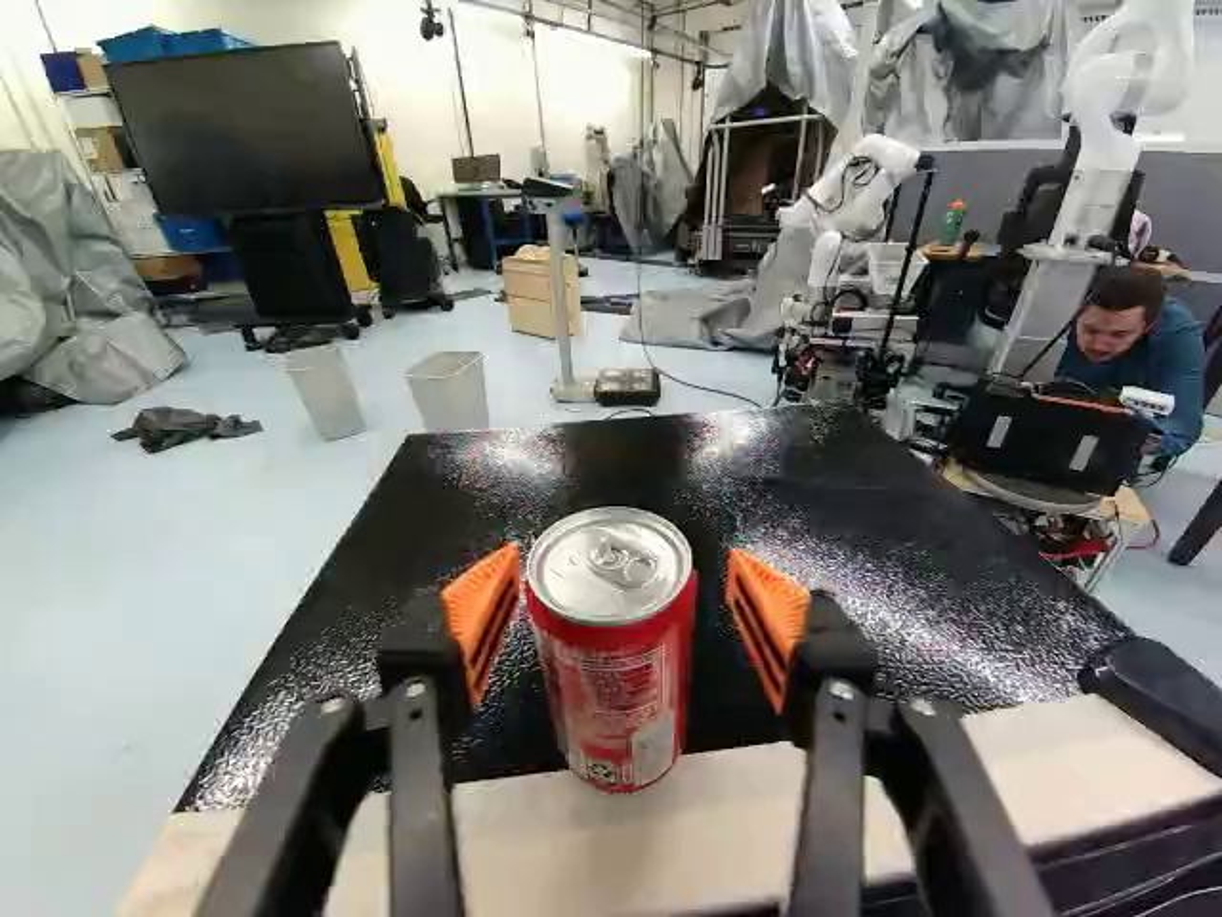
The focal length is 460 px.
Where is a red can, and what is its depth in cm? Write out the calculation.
Pixel: (615, 669)
Edge pixels: (544, 667), (691, 631)
Apparent size = sqrt((691 - 544)**2 + (667 - 631)**2) = 151 px
Actual size ~ 5.0 cm
Depth = focal length * actual size / apparent size = 460 * 5.0 / 151 = 15.2 cm
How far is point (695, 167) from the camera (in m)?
8.068
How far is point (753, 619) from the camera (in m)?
0.169
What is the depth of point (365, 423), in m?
2.374
